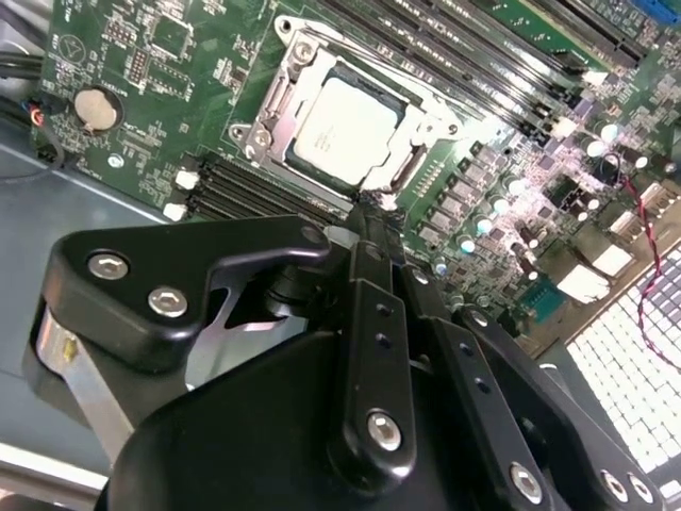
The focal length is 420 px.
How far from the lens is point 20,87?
22.1cm

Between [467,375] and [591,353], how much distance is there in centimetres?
17.5

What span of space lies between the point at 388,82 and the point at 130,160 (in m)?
0.141

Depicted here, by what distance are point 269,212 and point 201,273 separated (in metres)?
0.157

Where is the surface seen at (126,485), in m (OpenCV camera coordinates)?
(-0.025, 0.028, 0.050)

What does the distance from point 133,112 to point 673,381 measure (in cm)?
27.8

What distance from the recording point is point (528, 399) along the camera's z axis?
95 mm

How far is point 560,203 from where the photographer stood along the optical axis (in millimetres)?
221

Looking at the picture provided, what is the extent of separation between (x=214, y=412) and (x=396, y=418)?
0.027 metres

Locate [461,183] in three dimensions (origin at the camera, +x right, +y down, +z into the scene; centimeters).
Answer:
(6.4, -3.6, 21.9)

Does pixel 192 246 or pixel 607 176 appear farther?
pixel 607 176

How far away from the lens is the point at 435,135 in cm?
21.0

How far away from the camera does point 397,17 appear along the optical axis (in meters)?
0.185

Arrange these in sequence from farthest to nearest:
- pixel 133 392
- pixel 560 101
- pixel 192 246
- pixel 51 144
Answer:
pixel 51 144, pixel 560 101, pixel 192 246, pixel 133 392

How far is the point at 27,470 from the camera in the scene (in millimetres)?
115

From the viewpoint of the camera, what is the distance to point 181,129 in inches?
8.51

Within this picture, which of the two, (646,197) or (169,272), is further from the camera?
(646,197)

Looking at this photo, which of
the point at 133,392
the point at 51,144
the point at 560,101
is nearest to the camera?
the point at 133,392

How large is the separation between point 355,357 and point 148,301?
3.7 centimetres

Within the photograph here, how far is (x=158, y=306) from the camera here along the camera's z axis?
0.230ft

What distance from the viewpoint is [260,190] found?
0.229 m

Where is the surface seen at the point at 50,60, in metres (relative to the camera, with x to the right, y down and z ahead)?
(-0.139, -0.093, 0.201)

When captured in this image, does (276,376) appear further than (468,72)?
No
